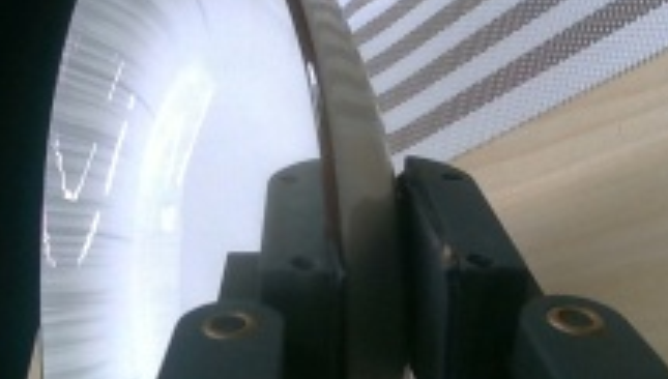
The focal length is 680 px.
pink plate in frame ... no
